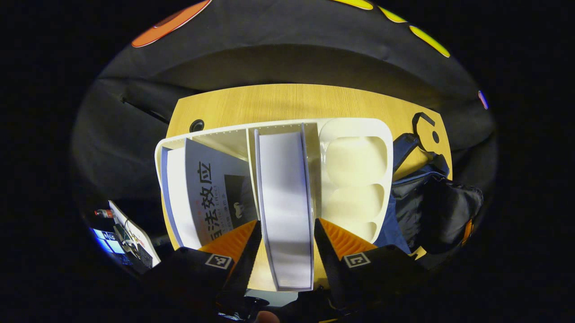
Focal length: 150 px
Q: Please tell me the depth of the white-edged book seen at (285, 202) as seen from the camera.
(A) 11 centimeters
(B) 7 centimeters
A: A
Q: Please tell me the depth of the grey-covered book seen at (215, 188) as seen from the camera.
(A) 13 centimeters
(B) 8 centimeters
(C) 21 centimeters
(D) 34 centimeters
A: A
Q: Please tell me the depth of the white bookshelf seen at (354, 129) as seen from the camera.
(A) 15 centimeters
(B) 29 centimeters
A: A
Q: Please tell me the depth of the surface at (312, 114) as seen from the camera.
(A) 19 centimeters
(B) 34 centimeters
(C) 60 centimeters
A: B
